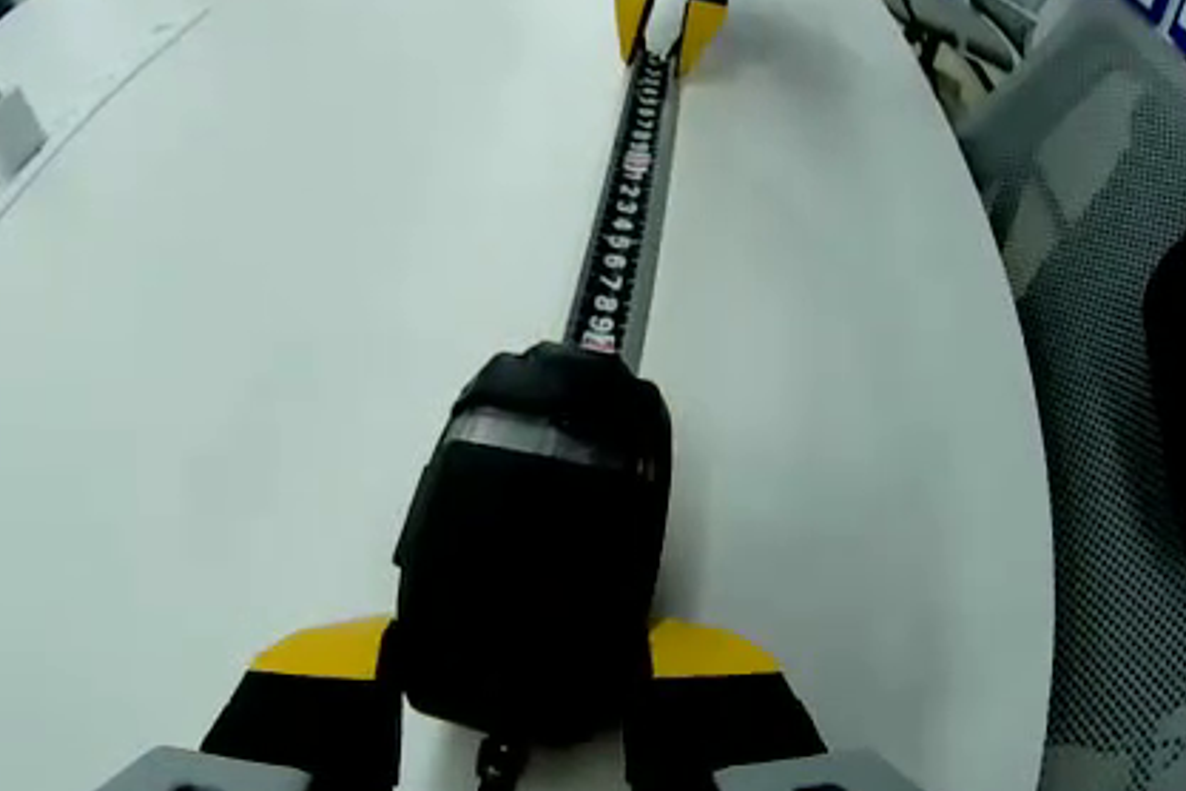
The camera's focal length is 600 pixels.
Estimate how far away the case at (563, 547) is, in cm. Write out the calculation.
Physical size ≈ 4.2 cm
Endpoints: (404, 523), (657, 561)
Apparent size = sqrt((657 - 404)^2 + (561 - 523)^2) = 256 px
Distance from the camera = focal length * physical size / apparent size = 600 * 4.2 / 256 = 9.8 cm
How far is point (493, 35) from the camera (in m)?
0.356
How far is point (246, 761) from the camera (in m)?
0.061
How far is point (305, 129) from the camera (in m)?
0.300
